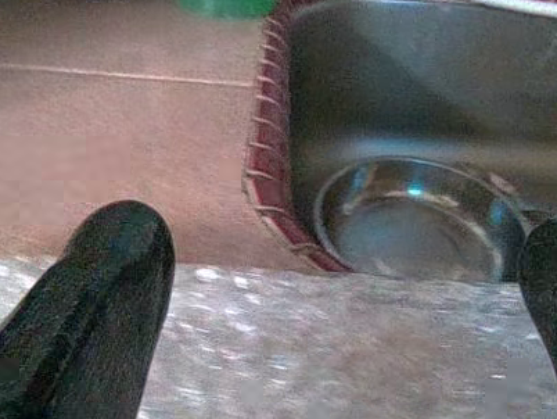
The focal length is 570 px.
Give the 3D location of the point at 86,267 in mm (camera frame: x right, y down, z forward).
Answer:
(-26, 8, 78)

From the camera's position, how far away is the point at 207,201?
19.5 cm

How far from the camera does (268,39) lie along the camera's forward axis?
313 millimetres

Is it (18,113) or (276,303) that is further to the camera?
(18,113)

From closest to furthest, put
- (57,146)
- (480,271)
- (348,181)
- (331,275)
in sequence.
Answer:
(331,275) → (57,146) → (480,271) → (348,181)

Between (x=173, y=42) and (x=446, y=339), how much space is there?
0.226 m

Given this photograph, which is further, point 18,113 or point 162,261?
point 18,113

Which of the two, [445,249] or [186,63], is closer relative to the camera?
[186,63]

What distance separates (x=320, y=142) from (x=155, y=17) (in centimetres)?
17.7

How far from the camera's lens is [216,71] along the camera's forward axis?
0.277m

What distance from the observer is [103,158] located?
0.213 metres

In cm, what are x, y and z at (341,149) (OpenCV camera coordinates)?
(5.3, -5.0, 46.8)

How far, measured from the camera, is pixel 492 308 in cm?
13.9

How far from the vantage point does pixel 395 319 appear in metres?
0.135

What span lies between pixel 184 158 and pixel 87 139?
4.0 cm

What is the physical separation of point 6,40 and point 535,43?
37.4 cm

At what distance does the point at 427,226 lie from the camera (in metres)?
0.439

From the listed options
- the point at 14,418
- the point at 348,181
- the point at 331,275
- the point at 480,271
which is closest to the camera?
the point at 14,418

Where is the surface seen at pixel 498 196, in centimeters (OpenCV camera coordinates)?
(18.9, -1.1, 47.0)

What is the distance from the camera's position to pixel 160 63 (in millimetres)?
278

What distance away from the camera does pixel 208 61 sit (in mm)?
284

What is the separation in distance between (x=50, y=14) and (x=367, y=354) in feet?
0.901

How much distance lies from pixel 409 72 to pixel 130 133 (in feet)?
0.945
